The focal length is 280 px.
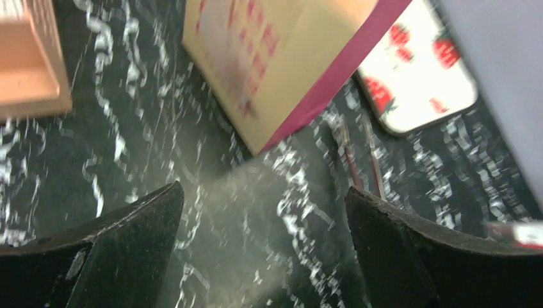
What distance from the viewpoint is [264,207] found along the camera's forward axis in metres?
0.388

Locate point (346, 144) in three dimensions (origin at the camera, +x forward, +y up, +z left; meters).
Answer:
(0.453, 0.020, -0.130)

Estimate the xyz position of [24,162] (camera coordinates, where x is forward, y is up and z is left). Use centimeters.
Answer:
(31.9, -0.6, 28.2)

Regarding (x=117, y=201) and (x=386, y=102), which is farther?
(x=386, y=102)

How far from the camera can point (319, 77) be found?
19.7 centimetres

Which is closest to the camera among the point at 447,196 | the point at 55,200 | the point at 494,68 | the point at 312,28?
the point at 312,28

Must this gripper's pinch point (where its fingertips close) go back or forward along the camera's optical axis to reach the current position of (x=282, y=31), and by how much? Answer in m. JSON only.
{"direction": "forward", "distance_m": 0.042}

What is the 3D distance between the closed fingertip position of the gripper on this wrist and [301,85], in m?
0.102

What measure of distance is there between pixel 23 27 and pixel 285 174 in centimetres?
34.7

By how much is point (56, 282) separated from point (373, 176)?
0.452m

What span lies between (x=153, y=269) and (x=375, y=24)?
21.6 cm

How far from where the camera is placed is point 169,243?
0.427ft

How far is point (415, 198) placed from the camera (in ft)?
1.533

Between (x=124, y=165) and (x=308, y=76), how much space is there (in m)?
0.266

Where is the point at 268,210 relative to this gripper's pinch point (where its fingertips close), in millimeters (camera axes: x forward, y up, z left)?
(239, -57, -5)

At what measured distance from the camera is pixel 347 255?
1.327ft

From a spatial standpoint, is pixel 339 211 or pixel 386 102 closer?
pixel 339 211

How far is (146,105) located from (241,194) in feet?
0.585

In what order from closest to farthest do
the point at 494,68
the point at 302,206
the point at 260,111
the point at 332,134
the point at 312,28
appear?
1. the point at 312,28
2. the point at 260,111
3. the point at 302,206
4. the point at 332,134
5. the point at 494,68

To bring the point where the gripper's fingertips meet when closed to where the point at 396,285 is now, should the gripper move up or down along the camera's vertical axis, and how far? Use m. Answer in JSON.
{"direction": "down", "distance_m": 0.023}

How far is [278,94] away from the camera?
0.805 ft

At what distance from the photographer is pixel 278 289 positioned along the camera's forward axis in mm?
364

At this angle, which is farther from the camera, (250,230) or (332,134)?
(332,134)

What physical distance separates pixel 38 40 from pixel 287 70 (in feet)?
0.876

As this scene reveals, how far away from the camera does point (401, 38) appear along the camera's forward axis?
0.559 meters

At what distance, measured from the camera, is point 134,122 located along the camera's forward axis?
367mm

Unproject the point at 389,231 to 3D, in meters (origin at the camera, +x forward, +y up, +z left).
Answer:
(0.094, -0.026, -0.042)
